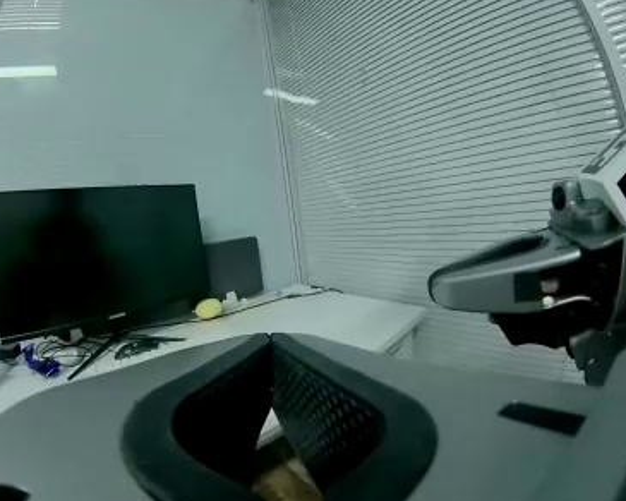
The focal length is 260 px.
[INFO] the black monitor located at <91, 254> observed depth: 52.6 centimeters
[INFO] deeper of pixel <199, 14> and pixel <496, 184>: pixel <199, 14>
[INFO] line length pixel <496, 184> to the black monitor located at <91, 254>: 105.2 centimeters
